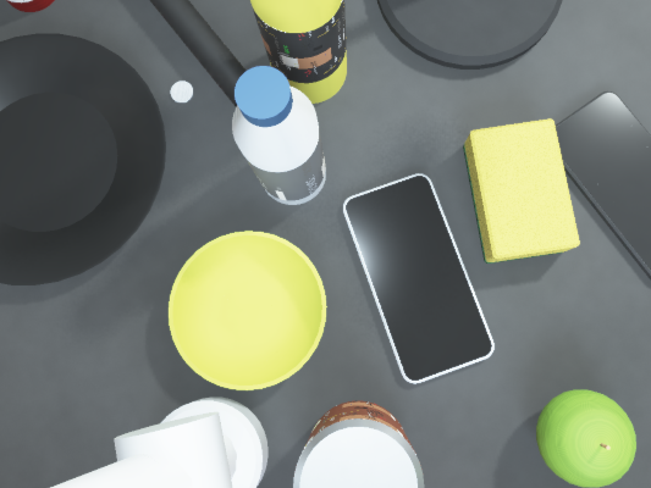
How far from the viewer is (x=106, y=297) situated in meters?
0.474

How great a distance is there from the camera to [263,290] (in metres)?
0.465

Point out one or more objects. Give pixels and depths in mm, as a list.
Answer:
- sponge (519, 192): 436 mm
- bottle (279, 136): 348 mm
- phone (636, 188): 458 mm

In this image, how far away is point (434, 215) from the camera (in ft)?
1.518

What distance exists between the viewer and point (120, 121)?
0.488m

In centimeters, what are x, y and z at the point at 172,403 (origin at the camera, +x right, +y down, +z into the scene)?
(-11.4, 11.9, 45.9)

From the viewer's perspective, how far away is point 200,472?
33.9 centimetres

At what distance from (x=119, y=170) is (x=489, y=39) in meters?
0.310

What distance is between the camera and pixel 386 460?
340 millimetres

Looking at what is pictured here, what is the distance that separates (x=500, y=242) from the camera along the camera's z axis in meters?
0.431

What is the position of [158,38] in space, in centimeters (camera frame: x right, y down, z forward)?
(-13.8, -17.0, 50.6)

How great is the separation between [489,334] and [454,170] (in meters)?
0.131

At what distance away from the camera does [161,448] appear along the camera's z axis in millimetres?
335
